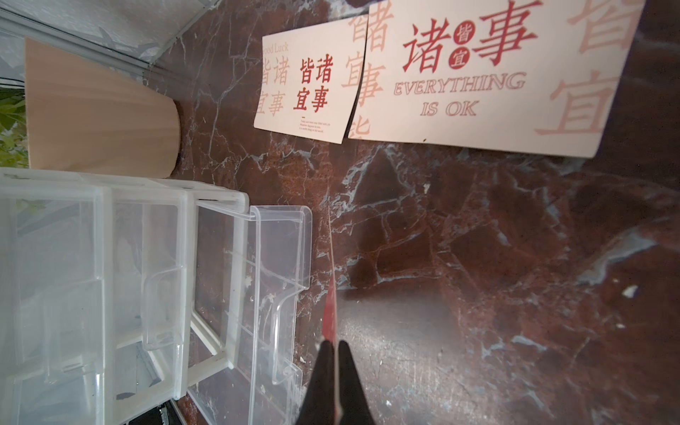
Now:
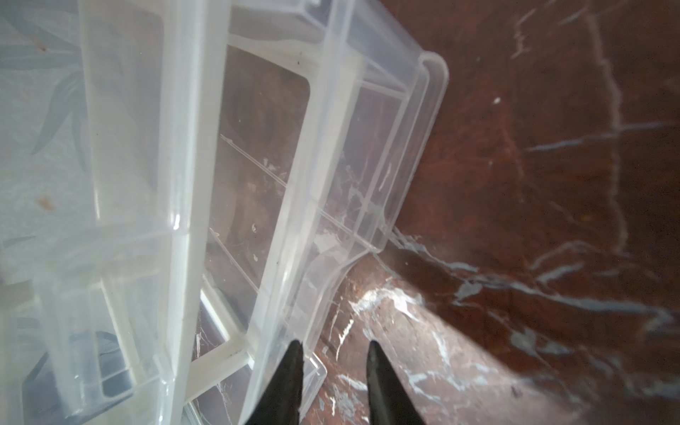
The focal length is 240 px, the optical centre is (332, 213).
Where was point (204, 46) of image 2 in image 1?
[188, 227]
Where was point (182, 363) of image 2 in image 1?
[183, 338]
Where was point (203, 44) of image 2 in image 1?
[187, 227]
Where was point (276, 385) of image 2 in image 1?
on the gripper
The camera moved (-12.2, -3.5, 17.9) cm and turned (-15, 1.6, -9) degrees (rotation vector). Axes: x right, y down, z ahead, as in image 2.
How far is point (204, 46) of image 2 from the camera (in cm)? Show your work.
Same point in image 1: (188, 227)
Lens distortion: small, but non-square pixels can throw off triangulation
Estimated depth ~ 6.4 cm
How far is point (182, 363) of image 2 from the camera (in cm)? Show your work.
Same point in image 1: (183, 338)
Lens distortion: small, but non-square pixels can throw off triangulation
Estimated depth ~ 11.2 cm
